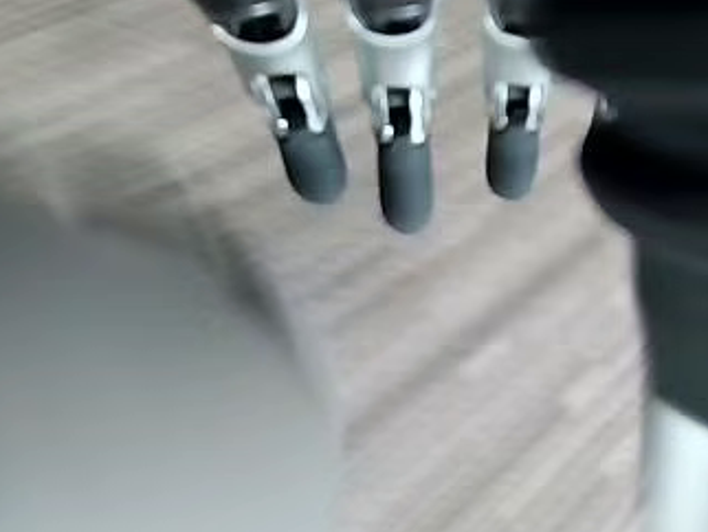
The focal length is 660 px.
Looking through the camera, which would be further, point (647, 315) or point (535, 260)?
point (535, 260)

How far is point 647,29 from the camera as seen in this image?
63 mm

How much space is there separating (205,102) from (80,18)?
0.101m

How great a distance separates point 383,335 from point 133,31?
1.047 ft

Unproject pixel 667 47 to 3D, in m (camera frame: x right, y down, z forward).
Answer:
(0.030, -0.021, 0.062)

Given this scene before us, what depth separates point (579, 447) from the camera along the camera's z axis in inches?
27.81

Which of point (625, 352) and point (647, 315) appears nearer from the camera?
point (647, 315)

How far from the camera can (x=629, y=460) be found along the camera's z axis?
732 millimetres

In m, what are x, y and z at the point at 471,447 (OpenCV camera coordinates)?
(0.119, 0.186, 0.658)

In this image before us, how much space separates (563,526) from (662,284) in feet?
2.150

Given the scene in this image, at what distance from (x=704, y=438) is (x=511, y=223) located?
57.6 cm

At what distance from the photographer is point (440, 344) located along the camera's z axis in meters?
0.656

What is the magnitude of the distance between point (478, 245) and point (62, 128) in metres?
0.370

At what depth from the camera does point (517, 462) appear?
2.214 feet

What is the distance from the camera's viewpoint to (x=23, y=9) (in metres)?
0.561

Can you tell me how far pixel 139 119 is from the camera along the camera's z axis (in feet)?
1.898

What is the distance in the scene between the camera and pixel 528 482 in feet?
2.227

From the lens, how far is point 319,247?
61.8 cm

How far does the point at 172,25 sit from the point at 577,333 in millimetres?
490

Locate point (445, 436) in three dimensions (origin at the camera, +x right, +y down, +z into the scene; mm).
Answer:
(90, 170, 647)
